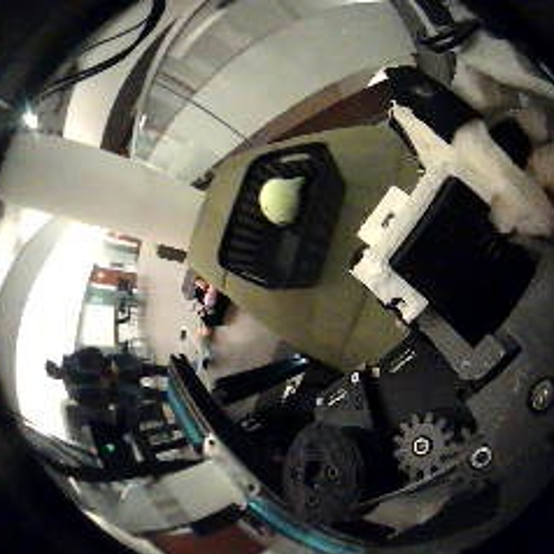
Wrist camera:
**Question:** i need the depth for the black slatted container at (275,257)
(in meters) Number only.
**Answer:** 0.572

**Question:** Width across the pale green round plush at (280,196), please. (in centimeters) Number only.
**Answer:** 11.4

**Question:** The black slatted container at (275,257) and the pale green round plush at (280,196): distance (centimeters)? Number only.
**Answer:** 19.6

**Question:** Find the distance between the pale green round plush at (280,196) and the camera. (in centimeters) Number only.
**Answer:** 45.7

